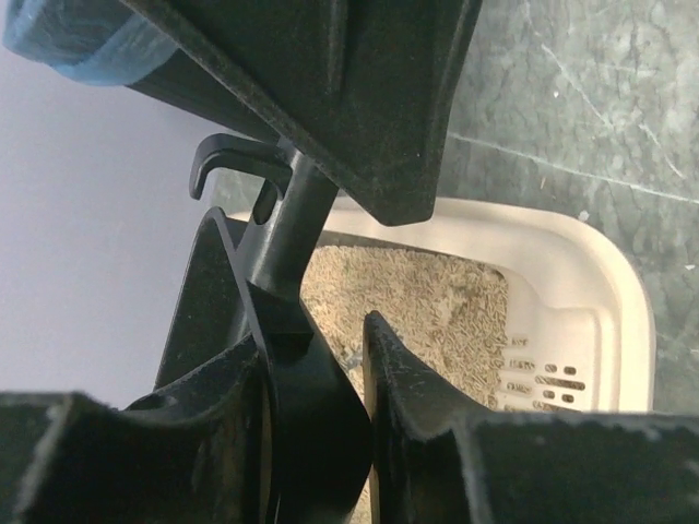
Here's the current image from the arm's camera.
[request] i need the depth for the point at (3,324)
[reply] Approximately 473 mm
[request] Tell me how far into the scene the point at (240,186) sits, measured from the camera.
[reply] Approximately 600 mm
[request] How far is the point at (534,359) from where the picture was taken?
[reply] Approximately 240 mm
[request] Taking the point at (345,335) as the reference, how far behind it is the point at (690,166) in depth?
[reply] Approximately 157 mm
